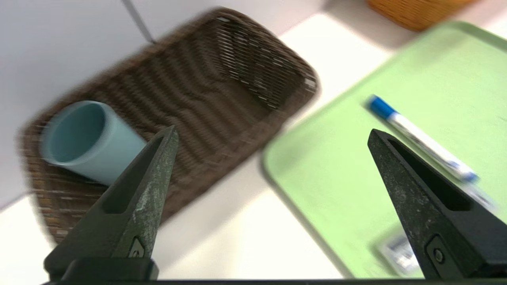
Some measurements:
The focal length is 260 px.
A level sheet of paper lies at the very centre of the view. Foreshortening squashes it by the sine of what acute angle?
approx. 59 degrees
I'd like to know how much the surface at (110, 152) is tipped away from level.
approx. 84 degrees
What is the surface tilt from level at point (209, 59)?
approx. 85 degrees
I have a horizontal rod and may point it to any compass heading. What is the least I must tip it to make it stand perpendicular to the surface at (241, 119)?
approx. 87 degrees
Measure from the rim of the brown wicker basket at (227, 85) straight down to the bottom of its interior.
approx. 97 mm
